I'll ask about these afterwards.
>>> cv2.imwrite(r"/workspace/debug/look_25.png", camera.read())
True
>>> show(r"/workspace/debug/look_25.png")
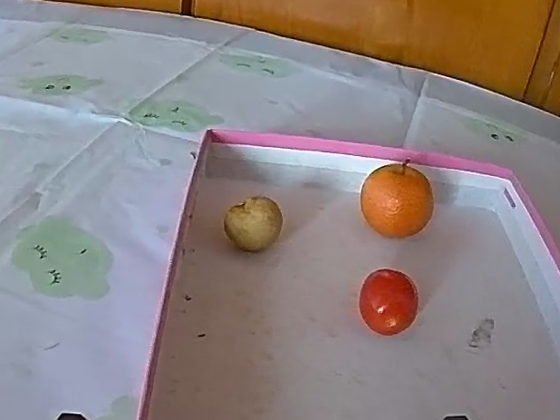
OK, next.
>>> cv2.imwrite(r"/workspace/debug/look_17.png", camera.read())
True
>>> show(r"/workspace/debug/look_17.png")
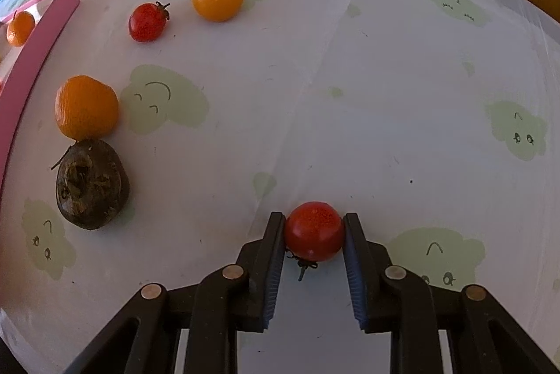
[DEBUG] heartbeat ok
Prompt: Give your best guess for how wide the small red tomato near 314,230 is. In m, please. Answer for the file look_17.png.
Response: Edge to edge, the small red tomato near 314,230 spans 0.026 metres.

